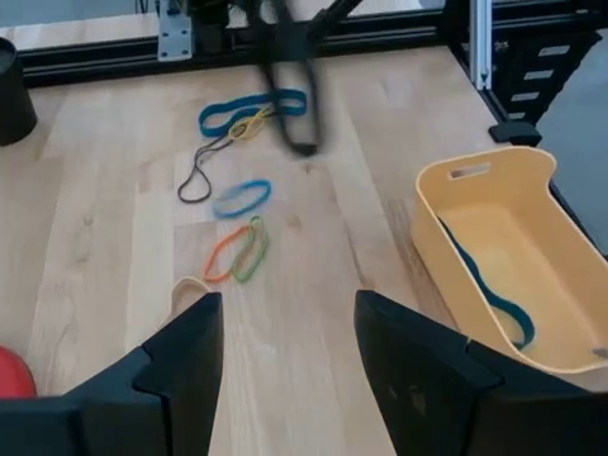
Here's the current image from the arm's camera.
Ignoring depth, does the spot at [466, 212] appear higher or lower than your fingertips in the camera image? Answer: The spot at [466, 212] is higher in the camera image.
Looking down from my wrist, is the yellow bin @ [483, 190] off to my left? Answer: No
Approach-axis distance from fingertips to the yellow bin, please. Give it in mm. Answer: Ignoring sideways offset, the yellow bin is ahead of the fingertips along the tool axis by 322 millimeters.
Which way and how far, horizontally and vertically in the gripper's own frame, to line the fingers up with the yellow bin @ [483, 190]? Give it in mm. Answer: To center the yellow bin @ [483, 190] on the tool axis, the gripper moves 235 millimeters to the right and 50 millimeters down.
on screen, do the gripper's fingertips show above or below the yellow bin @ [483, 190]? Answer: In the photo, the gripper's fingertips are below the yellow bin @ [483, 190].
